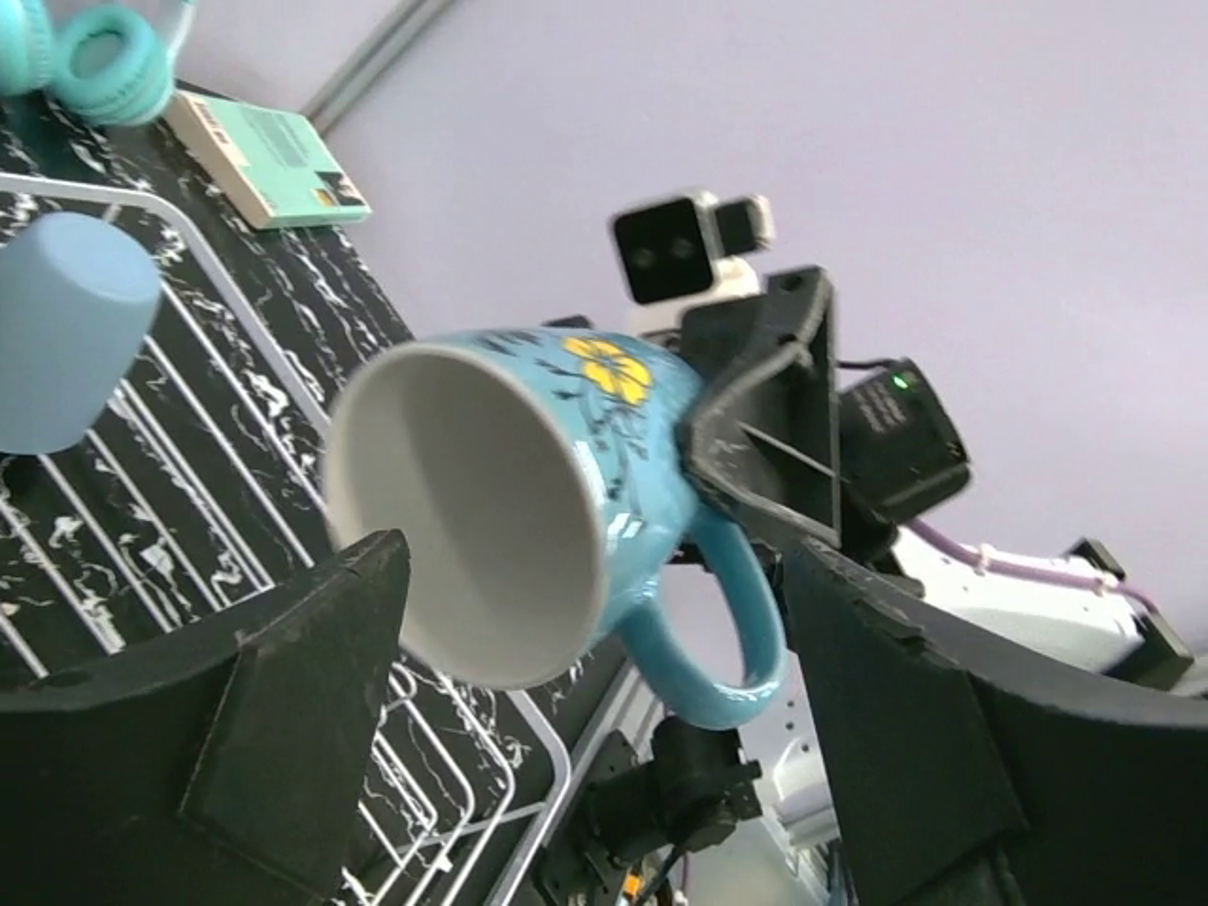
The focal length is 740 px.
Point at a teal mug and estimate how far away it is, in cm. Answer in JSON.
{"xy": [518, 452], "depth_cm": 15.5}
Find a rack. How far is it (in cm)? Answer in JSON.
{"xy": [170, 586], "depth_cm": 41.1}
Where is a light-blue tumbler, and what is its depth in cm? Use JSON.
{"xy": [82, 291], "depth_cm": 31.3}
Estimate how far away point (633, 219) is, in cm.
30.9
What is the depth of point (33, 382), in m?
0.331
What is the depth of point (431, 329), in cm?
89.1
